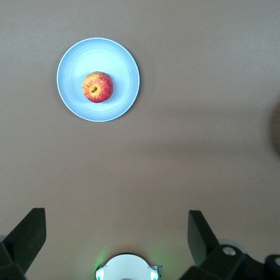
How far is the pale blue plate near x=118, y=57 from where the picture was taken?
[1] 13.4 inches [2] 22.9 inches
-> [2] 22.9 inches
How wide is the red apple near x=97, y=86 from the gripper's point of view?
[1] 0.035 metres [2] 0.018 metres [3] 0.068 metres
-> [3] 0.068 metres
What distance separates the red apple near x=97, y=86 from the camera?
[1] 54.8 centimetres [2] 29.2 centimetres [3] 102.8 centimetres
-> [1] 54.8 centimetres
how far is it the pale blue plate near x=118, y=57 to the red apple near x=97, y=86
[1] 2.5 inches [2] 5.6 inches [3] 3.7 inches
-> [3] 3.7 inches
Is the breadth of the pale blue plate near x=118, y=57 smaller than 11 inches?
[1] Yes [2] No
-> [1] Yes
